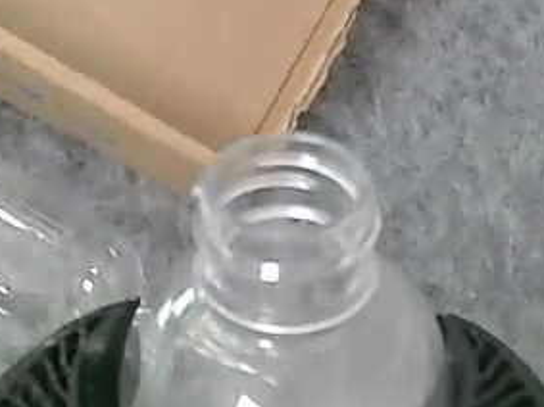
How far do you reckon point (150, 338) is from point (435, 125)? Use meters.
0.178m
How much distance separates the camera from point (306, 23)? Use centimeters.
27.7cm
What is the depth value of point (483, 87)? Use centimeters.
28.4cm
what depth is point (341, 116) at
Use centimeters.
27.4cm
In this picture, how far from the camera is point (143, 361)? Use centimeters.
12.0cm
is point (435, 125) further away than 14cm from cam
yes
